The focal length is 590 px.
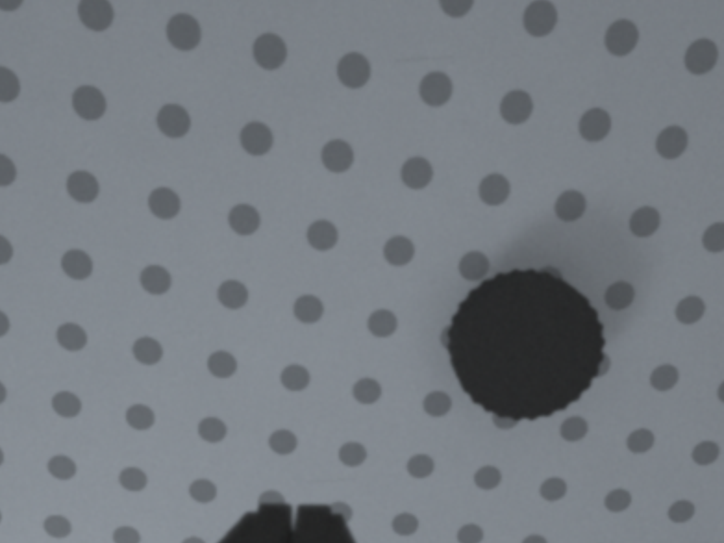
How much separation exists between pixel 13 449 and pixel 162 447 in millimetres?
54

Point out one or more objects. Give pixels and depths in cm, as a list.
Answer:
- cap (524, 345): 19.6 cm

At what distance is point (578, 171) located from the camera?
19.6 cm

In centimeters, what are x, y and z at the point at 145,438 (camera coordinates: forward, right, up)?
(21.5, -8.0, -6.2)

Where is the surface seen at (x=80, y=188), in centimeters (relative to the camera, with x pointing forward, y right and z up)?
(19.4, -9.1, 2.7)

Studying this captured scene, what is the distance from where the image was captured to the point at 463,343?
0.641 ft

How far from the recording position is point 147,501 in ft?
0.727

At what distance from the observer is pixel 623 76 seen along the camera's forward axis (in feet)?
0.620

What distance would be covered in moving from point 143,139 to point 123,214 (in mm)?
25

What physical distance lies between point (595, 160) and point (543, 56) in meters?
0.037

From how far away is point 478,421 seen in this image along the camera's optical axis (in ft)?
0.709

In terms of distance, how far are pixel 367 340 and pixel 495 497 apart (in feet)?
0.268

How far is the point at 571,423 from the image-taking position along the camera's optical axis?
21.7cm

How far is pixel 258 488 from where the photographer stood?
221 millimetres

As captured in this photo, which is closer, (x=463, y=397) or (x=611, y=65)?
(x=611, y=65)

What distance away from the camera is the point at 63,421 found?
8.40 inches
